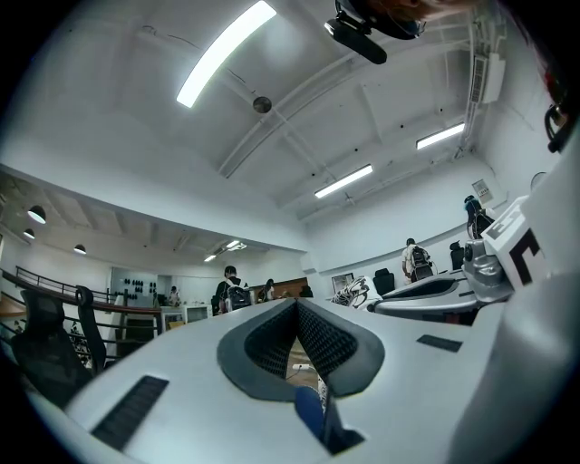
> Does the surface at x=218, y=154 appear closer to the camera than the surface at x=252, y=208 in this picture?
Yes.
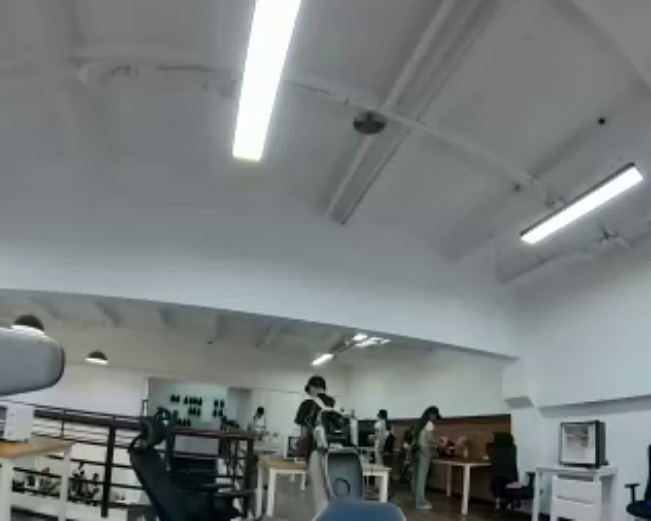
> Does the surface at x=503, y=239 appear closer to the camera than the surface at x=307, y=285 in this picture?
No.
